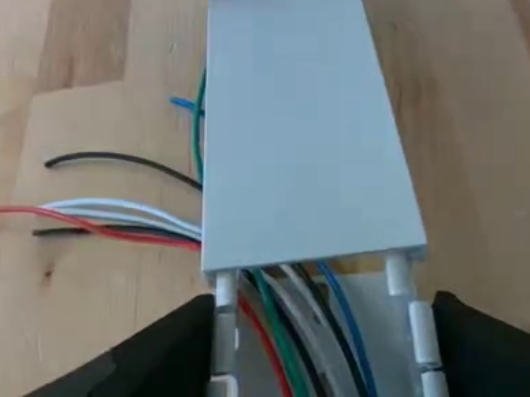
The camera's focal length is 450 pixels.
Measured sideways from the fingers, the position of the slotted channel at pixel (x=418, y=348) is 1.9 cm right.
